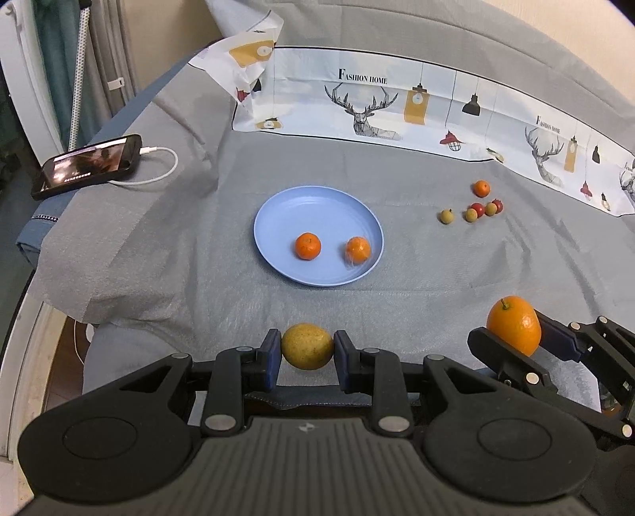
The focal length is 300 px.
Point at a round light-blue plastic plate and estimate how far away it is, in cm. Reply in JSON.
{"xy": [318, 206], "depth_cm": 48.7}
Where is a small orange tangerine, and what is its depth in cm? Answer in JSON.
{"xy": [481, 187], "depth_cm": 55.8}
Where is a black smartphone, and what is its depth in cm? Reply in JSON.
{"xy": [89, 166], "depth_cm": 27.1}
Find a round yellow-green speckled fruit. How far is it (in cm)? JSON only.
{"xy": [306, 346], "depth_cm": 12.8}
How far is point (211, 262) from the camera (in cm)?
41.6
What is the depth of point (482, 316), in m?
0.396
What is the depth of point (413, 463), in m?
0.046
